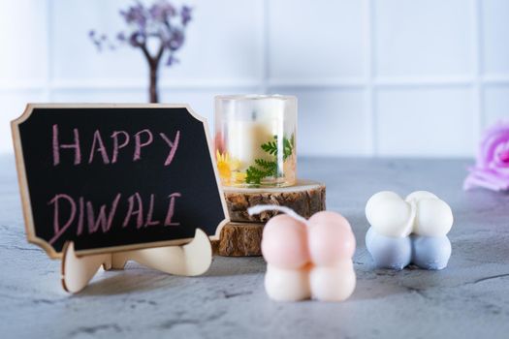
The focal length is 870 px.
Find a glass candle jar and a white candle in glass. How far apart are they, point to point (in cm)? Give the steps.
Glass candle jar: pixel (256, 139), depth ~ 57.6 cm
White candle in glass: pixel (254, 132), depth ~ 57.7 cm
Offset across the image ~ 0.5 cm
Depth offset = 57.7 - 57.6 = 0.1 cm
Straight-line distance = sqrt(offset across the image**2 + depth offset**2) = sqrt(0.5**2 + 0.1**2) = 0.5 cm
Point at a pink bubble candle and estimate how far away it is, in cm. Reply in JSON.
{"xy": [307, 256], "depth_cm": 47.0}
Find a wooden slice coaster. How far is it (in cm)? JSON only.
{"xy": [277, 196], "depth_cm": 56.1}
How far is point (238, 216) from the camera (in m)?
0.566
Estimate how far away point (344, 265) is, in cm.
47.4
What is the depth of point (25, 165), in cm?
48.5
